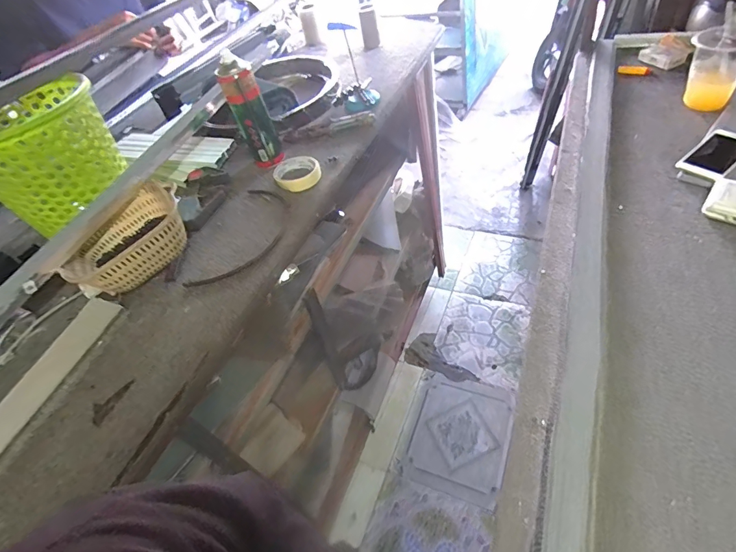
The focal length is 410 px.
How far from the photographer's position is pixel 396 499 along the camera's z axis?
135.4 centimetres

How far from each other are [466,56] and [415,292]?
1.595 meters

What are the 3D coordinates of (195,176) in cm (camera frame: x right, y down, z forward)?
(-36.1, -20.9, 86.8)

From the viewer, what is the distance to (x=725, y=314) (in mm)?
575

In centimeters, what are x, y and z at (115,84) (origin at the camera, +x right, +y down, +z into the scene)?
(-68.6, -52.1, 112.3)

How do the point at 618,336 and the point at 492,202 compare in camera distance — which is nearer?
the point at 618,336

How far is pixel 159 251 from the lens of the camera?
25.51 inches

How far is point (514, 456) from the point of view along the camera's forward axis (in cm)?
51.7

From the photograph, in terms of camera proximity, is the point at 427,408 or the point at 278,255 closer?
the point at 278,255

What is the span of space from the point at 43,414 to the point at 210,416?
21.8cm

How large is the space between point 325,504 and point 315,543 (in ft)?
3.102

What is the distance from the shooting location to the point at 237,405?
2.432ft

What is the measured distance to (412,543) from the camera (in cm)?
126.5

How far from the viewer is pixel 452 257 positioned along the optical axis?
1990mm

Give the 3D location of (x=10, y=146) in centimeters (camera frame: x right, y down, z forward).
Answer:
(-50.4, -18.4, 58.9)

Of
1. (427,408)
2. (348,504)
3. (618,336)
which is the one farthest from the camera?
(427,408)

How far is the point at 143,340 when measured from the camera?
62.1 centimetres

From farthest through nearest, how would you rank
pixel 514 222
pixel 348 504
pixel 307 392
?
1. pixel 514 222
2. pixel 348 504
3. pixel 307 392

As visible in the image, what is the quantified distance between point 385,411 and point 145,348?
1026mm

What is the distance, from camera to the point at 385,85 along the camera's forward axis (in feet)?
3.378

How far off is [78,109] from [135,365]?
423mm

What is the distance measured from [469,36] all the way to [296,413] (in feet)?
7.848
